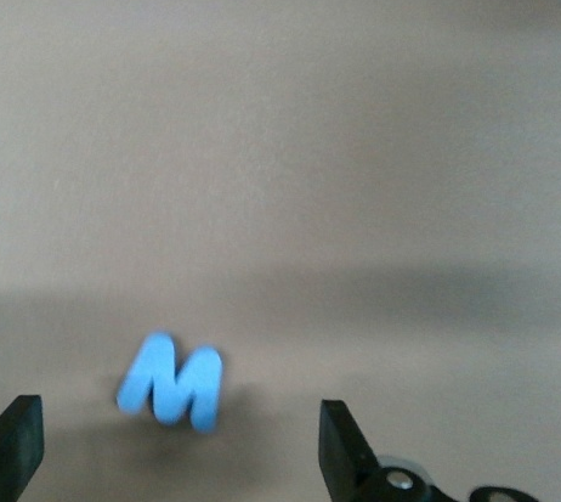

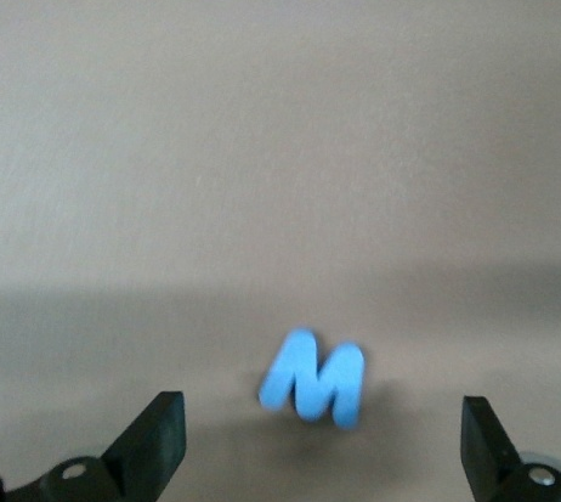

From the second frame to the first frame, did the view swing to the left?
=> no
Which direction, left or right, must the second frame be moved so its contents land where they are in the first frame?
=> left
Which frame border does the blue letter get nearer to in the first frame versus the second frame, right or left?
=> left
